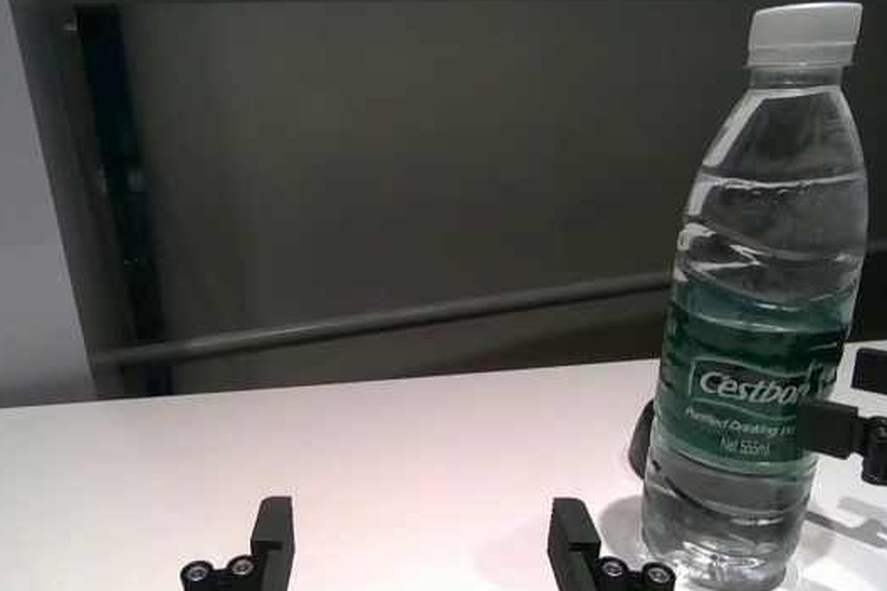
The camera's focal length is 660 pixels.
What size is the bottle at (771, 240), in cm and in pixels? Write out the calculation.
Physical span ≈ 22.1 cm
Edges: (709, 586), (815, 3)
Apparent span = √((815 - 709)² + (586 - 3)²) = 593 px
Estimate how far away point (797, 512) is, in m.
0.266
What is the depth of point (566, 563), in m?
0.152
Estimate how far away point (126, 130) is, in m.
0.787
